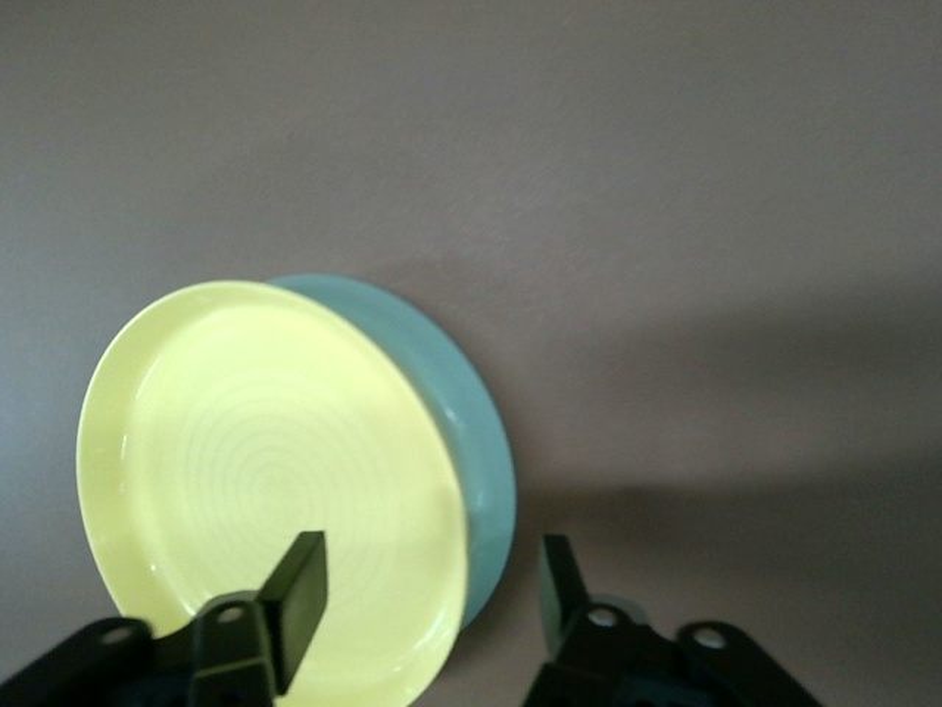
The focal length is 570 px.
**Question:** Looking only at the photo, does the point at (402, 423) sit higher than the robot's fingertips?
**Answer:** Yes

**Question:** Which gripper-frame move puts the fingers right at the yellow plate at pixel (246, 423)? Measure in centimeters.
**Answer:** Left 8.4 centimeters, up 2.3 centimeters and forward 7.7 centimeters

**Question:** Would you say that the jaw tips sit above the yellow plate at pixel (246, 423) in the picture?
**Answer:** No

